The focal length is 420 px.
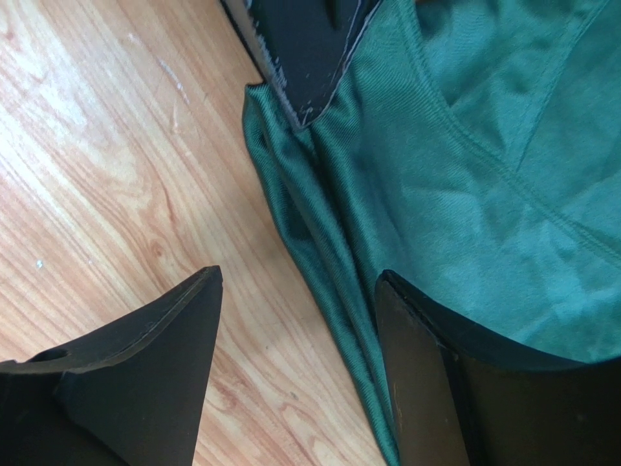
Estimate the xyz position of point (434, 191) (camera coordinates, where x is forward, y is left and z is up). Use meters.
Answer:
(0.199, -0.059, 0.020)

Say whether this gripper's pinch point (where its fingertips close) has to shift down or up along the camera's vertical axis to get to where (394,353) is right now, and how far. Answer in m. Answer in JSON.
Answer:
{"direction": "down", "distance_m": 0.017}

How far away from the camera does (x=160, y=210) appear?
0.16 metres

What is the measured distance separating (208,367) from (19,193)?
0.302ft

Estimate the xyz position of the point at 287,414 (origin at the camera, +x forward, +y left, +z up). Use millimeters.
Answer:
(193, 11, -84)

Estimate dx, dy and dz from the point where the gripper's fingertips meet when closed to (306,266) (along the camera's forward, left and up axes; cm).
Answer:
(3.4, -0.3, 0.2)

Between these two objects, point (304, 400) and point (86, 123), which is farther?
point (304, 400)

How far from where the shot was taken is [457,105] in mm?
199

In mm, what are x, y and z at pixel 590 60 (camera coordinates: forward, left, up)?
(223, -149, 91)

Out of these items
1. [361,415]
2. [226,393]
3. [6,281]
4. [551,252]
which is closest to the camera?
[6,281]

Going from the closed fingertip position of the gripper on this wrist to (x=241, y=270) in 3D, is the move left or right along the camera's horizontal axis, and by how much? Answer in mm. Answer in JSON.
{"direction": "left", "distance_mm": 24}

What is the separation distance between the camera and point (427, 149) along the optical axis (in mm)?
196

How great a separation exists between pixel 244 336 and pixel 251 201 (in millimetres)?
59

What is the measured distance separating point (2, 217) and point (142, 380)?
0.11 m

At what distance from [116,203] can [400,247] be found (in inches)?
4.94

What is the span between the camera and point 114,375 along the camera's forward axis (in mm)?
66

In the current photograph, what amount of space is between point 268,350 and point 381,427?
7.5cm

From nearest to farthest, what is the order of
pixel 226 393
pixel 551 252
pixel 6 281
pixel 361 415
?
pixel 6 281, pixel 226 393, pixel 361 415, pixel 551 252

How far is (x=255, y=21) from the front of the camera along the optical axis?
0.329ft

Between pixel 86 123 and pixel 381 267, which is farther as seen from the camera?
pixel 381 267

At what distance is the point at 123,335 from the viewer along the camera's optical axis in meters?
0.09

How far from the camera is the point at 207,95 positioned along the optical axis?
16.1 cm

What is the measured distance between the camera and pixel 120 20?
0.15 meters

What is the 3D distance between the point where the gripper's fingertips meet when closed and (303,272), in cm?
3.5

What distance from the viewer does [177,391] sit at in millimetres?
97
